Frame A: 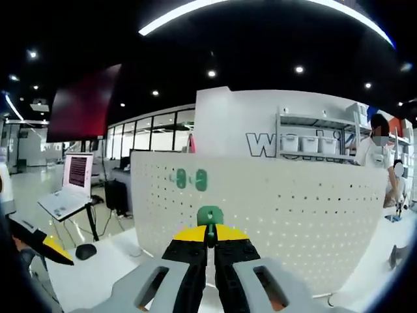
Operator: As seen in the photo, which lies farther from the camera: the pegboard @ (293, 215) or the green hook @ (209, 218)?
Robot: The pegboard.
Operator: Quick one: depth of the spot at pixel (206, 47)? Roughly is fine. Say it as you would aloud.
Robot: One thousand eight hundred forty-two millimetres.
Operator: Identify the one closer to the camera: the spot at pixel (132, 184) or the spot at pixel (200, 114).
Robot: The spot at pixel (132, 184).
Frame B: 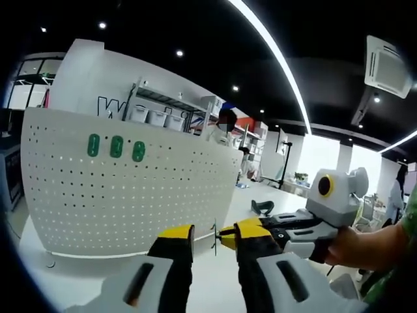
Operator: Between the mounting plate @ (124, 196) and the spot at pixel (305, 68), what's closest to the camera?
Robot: The mounting plate @ (124, 196).
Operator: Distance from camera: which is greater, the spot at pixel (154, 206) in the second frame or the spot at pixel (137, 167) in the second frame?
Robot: The spot at pixel (154, 206) in the second frame.
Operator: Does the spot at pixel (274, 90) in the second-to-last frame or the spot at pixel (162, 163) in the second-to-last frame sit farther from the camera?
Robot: The spot at pixel (274, 90) in the second-to-last frame.
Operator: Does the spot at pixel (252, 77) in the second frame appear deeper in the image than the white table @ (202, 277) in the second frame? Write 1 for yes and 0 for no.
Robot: 1
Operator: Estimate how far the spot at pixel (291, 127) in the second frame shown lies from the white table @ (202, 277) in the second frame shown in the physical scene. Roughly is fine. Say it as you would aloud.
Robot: Five thousand nine hundred thirty-six millimetres.
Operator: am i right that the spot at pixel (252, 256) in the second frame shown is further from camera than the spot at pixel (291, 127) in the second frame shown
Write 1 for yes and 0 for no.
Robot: 0
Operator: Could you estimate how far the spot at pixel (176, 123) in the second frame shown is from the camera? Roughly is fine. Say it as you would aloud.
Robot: Two thousand two hundred seventy-three millimetres.
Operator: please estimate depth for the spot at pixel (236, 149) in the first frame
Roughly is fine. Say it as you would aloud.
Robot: Two thousand six hundred eighty-six millimetres.
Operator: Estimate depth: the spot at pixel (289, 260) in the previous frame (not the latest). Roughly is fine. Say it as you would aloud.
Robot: One hundred ninety-nine millimetres.
